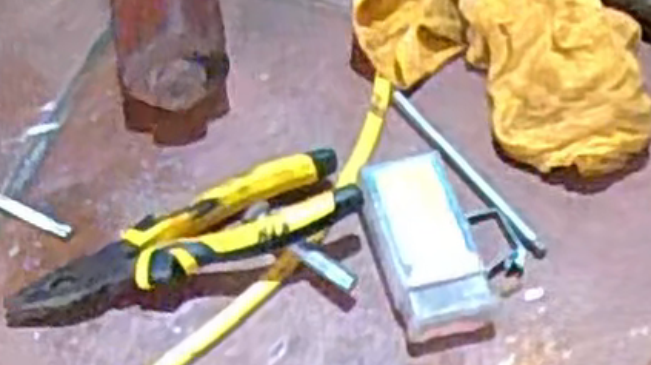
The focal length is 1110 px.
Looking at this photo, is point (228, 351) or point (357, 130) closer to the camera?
point (228, 351)

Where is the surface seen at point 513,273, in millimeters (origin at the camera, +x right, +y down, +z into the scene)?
(91, 44, 550)

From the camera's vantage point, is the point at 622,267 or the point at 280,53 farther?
the point at 280,53

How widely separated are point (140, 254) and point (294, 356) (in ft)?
0.289

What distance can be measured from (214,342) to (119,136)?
133mm

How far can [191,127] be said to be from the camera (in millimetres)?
596

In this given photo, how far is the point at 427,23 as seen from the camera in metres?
0.617

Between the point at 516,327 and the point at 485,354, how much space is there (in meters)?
0.021

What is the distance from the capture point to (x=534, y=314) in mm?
542

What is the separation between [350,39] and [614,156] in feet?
0.526

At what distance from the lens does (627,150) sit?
57.3 cm

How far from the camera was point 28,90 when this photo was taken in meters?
0.614

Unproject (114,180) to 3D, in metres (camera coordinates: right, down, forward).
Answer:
(-0.110, -0.001, 0.574)

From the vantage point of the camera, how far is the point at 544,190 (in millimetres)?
582

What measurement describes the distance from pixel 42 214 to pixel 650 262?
308 millimetres

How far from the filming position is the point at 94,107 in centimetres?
59.8

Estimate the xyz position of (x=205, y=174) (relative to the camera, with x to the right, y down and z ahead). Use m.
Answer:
(-0.063, -0.004, 0.579)

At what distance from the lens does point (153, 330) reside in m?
0.529

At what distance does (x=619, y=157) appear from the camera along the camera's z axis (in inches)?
22.59

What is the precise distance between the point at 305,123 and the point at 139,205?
0.103m

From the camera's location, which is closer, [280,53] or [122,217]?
[122,217]
